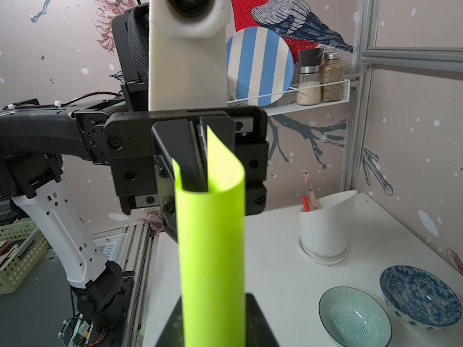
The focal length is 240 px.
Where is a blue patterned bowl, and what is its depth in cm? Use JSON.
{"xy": [422, 300], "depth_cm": 47.2}
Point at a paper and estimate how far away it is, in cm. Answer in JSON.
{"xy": [219, 334], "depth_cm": 5.6}
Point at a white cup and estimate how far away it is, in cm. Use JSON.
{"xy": [325, 223], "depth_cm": 53.4}
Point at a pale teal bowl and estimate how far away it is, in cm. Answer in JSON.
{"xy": [356, 320], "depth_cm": 44.7}
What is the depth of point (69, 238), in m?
0.433
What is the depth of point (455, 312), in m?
0.412
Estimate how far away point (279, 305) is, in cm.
51.8
